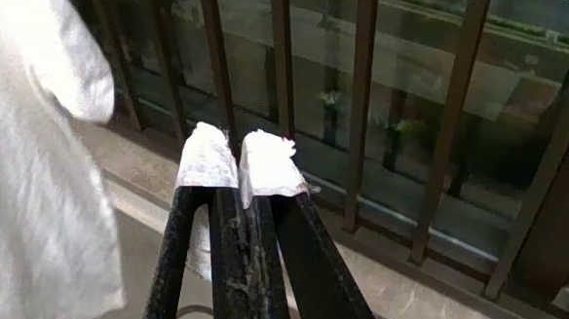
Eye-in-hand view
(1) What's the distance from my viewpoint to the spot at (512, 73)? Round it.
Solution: 80cm
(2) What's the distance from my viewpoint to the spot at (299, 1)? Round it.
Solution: 89cm
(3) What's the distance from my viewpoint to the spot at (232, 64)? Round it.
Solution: 107cm
